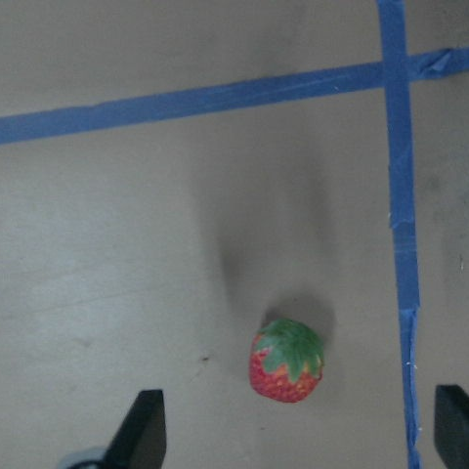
the strawberry from gripper fingertips:
1.9cm.
